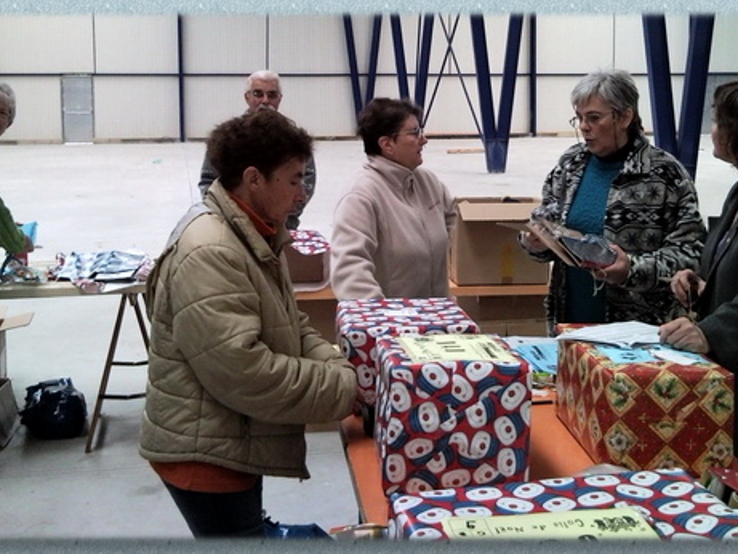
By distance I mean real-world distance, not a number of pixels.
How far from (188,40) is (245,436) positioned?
19.0 metres

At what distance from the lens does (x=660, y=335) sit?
197cm

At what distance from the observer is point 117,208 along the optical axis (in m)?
11.5

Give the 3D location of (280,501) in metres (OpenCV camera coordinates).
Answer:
(-0.33, 0.84, 3.82)

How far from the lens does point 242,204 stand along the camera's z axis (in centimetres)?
186

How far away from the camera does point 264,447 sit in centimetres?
186

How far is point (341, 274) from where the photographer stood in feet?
8.96

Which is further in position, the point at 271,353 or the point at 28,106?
the point at 28,106

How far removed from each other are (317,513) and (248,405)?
6.79 ft

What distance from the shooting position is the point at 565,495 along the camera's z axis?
1.49 meters

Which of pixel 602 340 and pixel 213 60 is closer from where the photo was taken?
pixel 602 340

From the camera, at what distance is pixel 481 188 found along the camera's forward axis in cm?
1338

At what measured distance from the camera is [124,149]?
1906 cm

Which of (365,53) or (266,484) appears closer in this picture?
(266,484)

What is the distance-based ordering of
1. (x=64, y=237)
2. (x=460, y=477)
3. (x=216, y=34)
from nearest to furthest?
(x=460, y=477), (x=64, y=237), (x=216, y=34)

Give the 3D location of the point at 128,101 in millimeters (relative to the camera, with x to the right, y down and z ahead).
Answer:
(-4770, -3484, 20380)

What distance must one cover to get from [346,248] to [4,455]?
234 centimetres

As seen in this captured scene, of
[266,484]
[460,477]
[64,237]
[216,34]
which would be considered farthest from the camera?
[216,34]

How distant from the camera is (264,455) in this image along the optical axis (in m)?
1.86

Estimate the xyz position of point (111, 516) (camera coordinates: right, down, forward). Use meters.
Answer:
(-0.94, 0.87, 3.75)

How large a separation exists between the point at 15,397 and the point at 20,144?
15.7 m

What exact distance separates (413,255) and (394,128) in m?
0.39

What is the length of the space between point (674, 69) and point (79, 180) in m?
10.4
